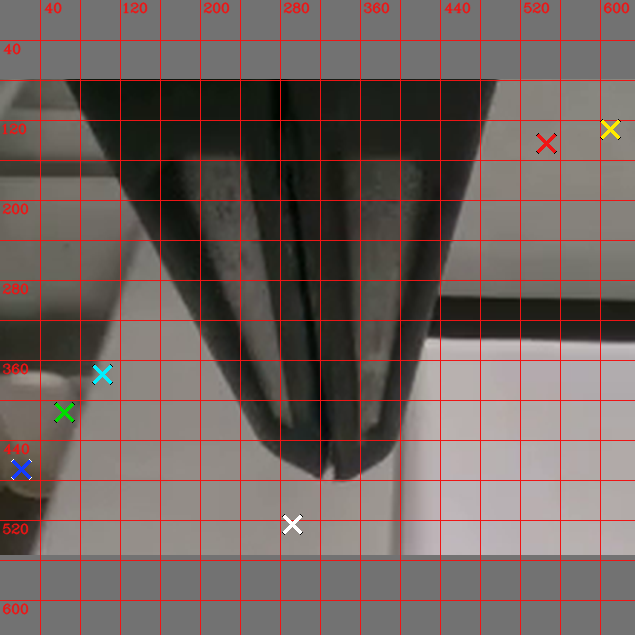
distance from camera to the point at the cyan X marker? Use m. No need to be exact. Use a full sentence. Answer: The point at the cyan X marker sits 0.72 m from the camera.
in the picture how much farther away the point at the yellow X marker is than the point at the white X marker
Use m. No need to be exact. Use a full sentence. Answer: From the camera, the point at the yellow X marker is more distant than the point at the white X marker by 0.38 m.
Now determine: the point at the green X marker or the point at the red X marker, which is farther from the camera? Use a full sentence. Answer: Comparing how far the point at the green X marker and the point at the red X marker are from the camera, the farther is the point at the red X marker.
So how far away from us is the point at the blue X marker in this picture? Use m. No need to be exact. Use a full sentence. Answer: The distance between the lens and the point at the blue X marker is 0.85 m.
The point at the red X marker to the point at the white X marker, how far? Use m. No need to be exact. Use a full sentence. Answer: The Euclidean distance from the point at the red X marker to the point at the white X marker measures 0.57 m.
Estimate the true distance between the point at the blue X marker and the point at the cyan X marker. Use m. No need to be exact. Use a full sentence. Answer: Going straight from the point at the blue X marker to the point at the cyan X marker covers 0.19 m.
